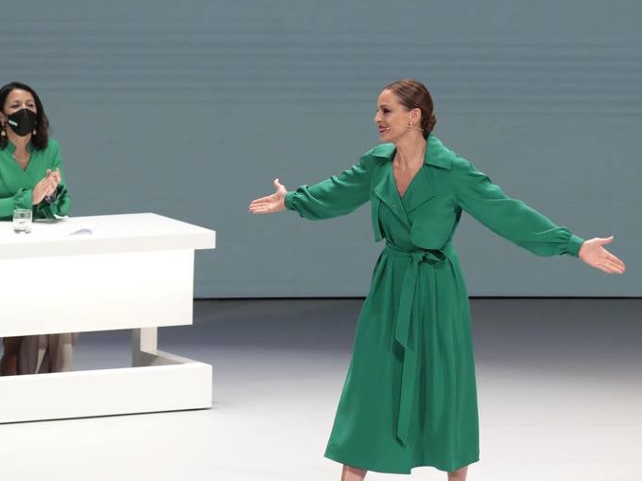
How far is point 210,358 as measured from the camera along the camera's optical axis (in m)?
17.5

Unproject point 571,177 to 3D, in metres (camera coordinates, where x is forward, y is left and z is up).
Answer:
(20.59, -1.38, 0.35)

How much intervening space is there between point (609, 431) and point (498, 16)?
595 centimetres

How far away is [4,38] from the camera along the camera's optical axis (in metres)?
20.0

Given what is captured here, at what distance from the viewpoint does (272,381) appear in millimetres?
16519

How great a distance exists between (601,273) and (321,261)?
5.10 ft

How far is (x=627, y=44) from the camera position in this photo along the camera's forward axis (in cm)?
2041

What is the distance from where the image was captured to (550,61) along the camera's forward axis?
20409mm

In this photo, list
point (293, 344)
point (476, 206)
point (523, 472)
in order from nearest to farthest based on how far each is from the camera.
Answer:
point (476, 206)
point (523, 472)
point (293, 344)

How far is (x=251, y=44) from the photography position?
20242mm

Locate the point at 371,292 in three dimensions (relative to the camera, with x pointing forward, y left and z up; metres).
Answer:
(11.53, -0.15, -0.16)

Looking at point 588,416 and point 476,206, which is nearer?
point 476,206

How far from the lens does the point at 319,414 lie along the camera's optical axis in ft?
50.0

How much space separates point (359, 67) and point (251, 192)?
932 millimetres

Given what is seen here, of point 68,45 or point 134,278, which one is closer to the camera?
point 134,278

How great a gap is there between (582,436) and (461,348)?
3.31 meters

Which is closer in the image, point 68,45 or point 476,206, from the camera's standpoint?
point 476,206

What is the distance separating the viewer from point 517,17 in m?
20.3

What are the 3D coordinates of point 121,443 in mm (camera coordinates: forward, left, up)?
(14063, 748, -764)

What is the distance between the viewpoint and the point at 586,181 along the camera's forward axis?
20.6m

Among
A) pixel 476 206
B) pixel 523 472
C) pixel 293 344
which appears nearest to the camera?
pixel 476 206

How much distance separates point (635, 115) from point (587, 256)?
9389mm

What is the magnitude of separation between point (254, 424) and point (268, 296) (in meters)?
5.99
